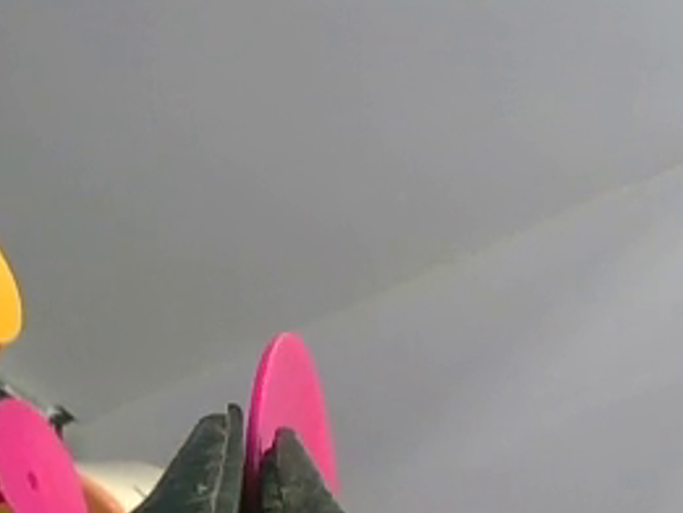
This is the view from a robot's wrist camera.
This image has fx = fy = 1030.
What's the depth to point (399, 205), in centimetres? 110.4 centimeters
Work out how far point (174, 108) is from the camera's viewpoint. Answer in centimetres. 94.0 centimeters
What's the range from the camera to point (252, 501), in centimetres? 11.4 centimeters
distance camera point (548, 35)
Answer in centimetres. 97.9 centimeters
Work out how far point (252, 501) is from point (406, 467). Answer in centimetres. 94.5 centimeters
What's the range from the camera to point (150, 166), in centimetres? 98.3 centimeters
